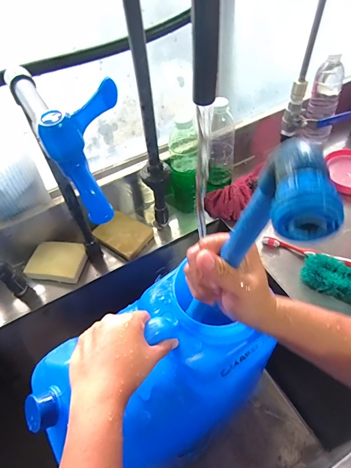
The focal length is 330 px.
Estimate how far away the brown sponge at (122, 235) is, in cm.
65.1
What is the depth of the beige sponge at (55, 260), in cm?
62.0
